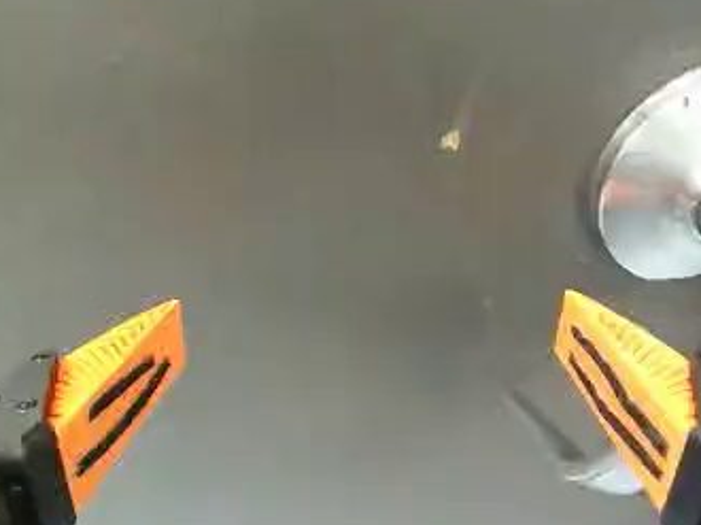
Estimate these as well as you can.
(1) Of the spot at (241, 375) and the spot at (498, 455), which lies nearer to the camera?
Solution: the spot at (241, 375)
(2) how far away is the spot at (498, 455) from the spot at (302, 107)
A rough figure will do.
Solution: 195mm
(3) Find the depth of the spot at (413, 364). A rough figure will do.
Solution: 222mm
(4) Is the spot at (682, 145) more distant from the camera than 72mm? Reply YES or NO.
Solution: YES
